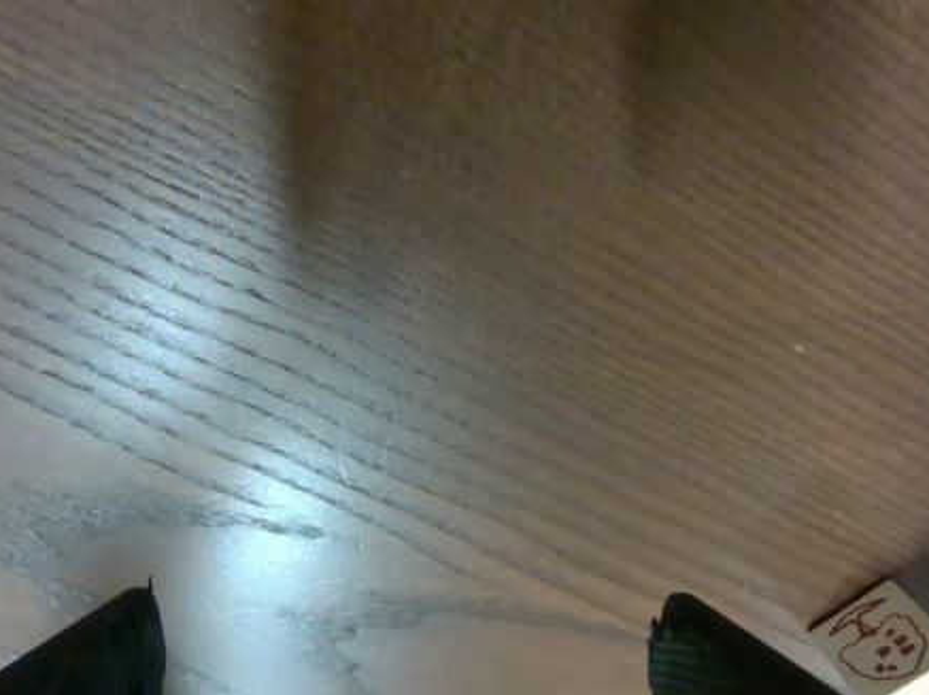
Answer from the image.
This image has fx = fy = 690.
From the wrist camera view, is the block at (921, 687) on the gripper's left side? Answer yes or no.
no
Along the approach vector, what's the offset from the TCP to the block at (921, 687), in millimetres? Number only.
63
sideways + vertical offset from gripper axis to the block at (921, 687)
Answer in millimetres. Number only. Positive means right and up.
143, -87
